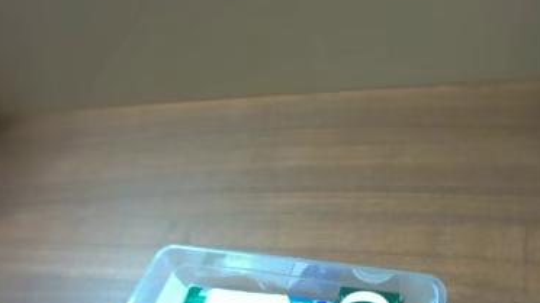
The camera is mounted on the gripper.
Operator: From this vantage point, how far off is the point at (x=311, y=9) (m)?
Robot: around 0.727 meters
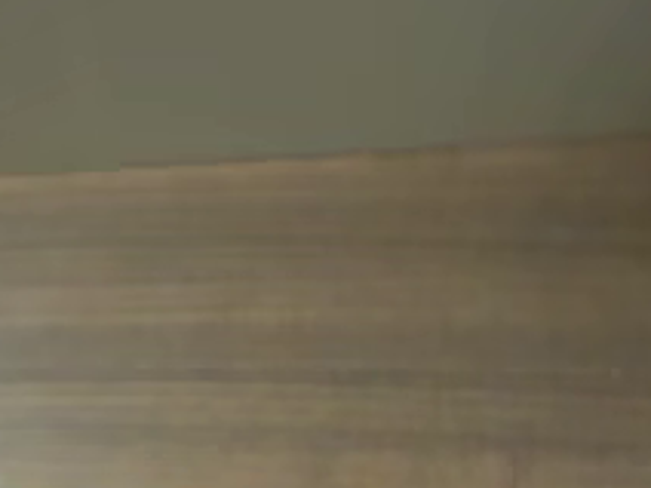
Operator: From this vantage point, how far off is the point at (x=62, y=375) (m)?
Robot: around 0.654 meters
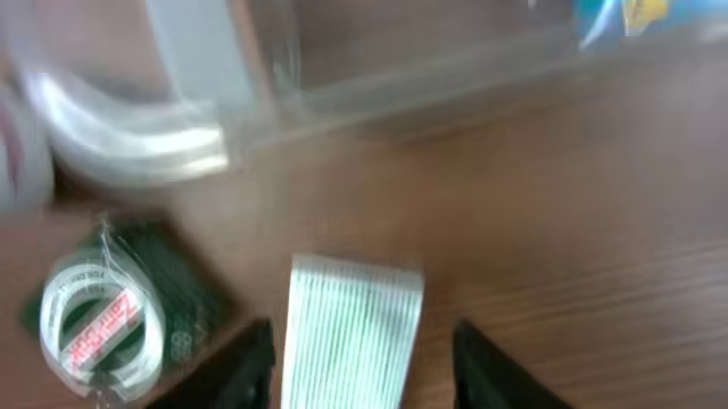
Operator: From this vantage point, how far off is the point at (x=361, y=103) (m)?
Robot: around 0.155 meters
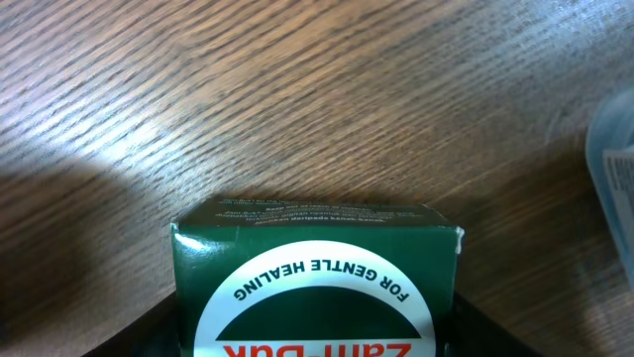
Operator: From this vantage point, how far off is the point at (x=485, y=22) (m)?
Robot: around 0.089 meters
